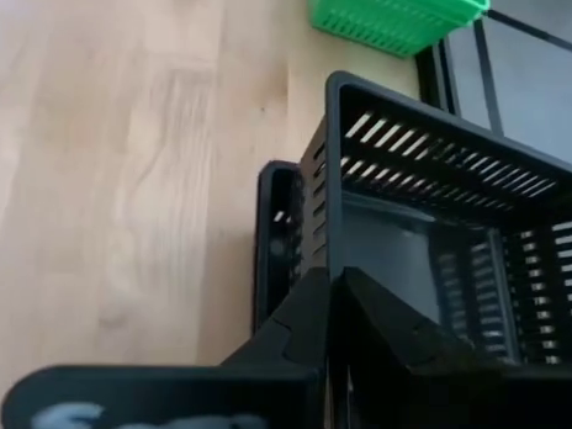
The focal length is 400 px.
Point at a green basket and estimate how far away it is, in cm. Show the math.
Pixel: (393, 20)
Edge pixels: (311, 23), (471, 23)
Apparent size = 471 - 311 = 160 px
True size ≈ 10.8 cm
Depth = focal length · true size / apparent size = 400 · 10.8 / 160 = 27.0 cm
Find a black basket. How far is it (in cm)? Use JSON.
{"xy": [465, 217], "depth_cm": 20.8}
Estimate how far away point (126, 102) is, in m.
0.22
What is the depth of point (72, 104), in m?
0.21
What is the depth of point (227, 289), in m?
0.21
